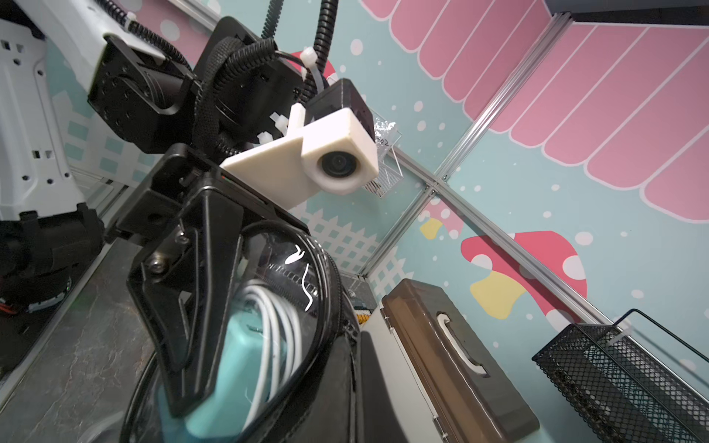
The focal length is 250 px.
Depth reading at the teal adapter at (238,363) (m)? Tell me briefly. 0.088 m, roughly.
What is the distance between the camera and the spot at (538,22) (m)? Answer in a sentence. It's 0.687 m away.
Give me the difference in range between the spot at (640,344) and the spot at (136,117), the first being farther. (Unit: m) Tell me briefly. Roughly 0.204 m.
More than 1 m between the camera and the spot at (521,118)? no
